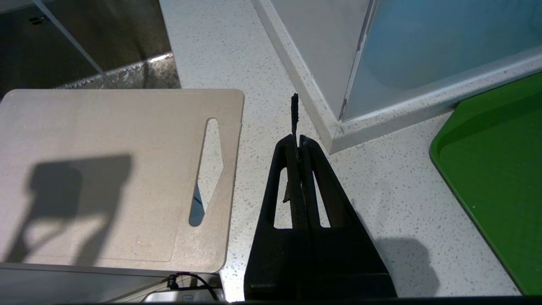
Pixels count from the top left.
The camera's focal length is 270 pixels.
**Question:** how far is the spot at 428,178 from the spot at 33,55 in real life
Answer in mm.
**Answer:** 916 millimetres

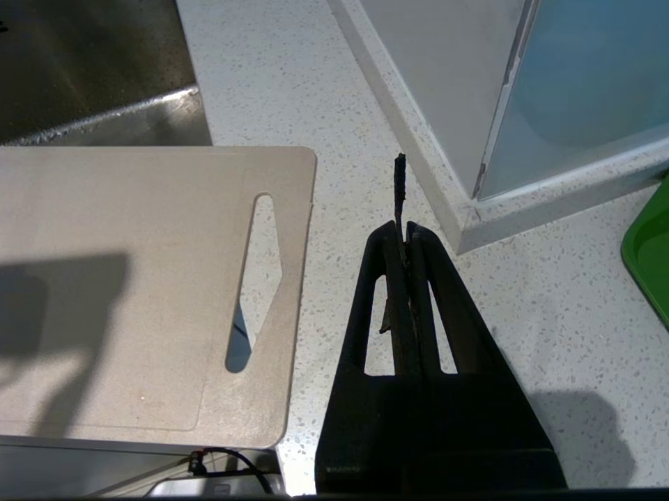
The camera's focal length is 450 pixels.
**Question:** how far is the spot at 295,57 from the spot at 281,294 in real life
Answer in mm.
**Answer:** 286 millimetres

